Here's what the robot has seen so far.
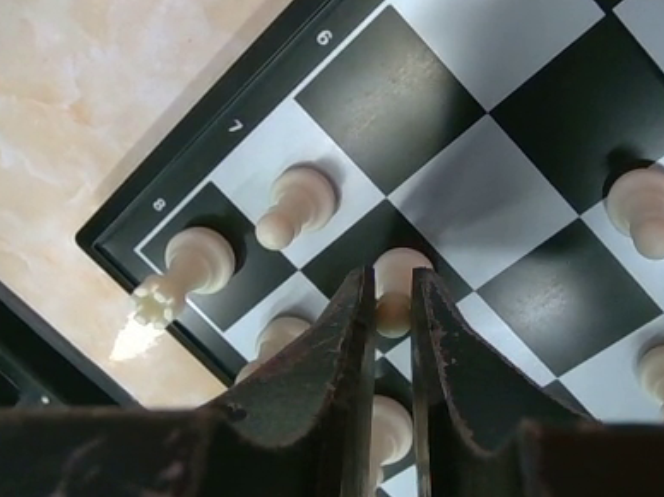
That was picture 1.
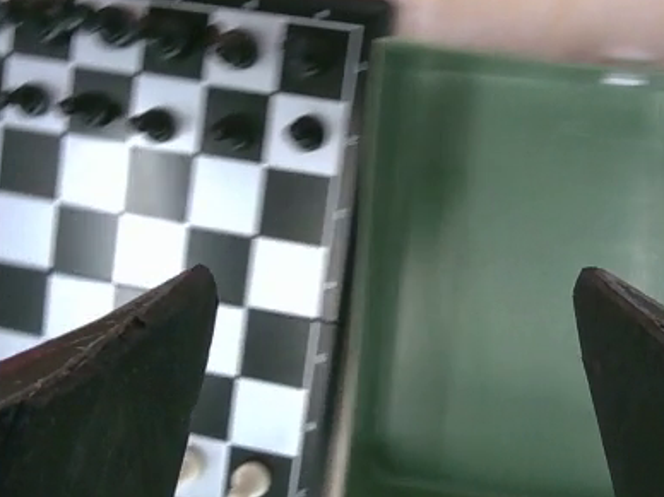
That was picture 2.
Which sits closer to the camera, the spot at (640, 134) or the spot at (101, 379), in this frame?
The closer one is the spot at (101, 379).
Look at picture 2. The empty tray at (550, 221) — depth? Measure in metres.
The depth is 0.28 m.
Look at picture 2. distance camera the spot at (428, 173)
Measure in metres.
Its depth is about 0.29 m.
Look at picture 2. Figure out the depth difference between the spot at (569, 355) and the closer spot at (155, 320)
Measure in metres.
Around 0.17 m, I think.
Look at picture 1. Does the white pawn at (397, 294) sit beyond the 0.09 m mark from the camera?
yes
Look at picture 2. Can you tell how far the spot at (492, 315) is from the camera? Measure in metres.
The depth is 0.30 m.
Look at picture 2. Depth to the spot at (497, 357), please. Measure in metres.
It's about 0.30 m away.
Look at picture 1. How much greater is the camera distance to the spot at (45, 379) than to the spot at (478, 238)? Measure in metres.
By about 0.09 m.
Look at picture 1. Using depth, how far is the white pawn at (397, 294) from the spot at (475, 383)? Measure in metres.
Somewhere around 0.07 m.
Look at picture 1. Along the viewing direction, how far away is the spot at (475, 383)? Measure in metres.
0.08 m.
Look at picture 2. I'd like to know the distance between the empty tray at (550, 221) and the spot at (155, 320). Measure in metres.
It's about 0.21 m.
